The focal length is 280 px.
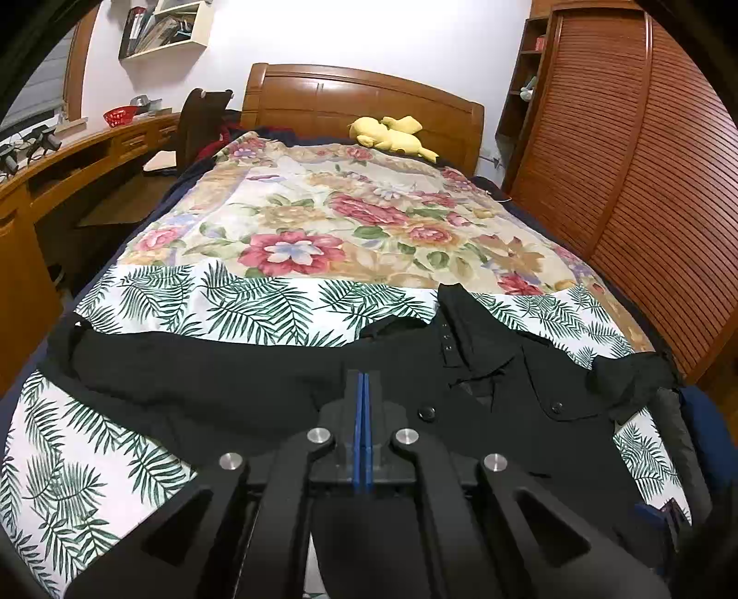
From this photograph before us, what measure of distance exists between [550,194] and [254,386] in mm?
1488

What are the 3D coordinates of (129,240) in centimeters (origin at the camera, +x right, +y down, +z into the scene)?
(-57.4, -16.0, 49.6)

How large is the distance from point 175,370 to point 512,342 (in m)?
0.466

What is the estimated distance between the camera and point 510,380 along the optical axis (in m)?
0.364

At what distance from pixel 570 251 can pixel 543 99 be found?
978mm

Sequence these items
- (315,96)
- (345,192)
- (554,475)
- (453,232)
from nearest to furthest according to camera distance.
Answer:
(554,475) < (453,232) < (345,192) < (315,96)

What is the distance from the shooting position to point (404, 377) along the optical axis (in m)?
0.332

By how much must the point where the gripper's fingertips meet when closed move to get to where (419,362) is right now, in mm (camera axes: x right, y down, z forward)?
(67, 36, 223)

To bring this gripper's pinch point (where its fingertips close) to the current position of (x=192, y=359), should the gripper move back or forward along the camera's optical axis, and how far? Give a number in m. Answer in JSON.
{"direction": "forward", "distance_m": 0.125}

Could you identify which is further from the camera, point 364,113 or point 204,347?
point 364,113

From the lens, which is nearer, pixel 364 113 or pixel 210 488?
pixel 210 488

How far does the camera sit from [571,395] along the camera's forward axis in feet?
1.154

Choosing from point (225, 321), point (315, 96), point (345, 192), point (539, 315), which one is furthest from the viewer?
point (315, 96)

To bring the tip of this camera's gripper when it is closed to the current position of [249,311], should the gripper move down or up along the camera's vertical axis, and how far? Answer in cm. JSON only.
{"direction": "up", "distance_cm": 2.8}

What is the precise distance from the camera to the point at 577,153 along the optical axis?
0.901 meters

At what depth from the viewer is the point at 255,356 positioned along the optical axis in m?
0.270

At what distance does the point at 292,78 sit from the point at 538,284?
1.601 meters

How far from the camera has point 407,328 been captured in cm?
39.5

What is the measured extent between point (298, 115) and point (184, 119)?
0.784 m

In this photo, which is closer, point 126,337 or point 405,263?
point 126,337

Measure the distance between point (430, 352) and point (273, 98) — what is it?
5.294ft

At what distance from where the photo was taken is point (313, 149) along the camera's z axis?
1174 mm

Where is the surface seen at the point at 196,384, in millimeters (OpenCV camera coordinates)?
(-166, 77, 235)

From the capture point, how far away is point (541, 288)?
62.1cm

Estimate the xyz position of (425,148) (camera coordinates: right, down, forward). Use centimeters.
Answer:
(32.0, -86.8, 136.1)

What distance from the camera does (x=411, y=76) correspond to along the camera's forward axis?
130.1cm

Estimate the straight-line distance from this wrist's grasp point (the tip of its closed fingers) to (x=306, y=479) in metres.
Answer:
0.075
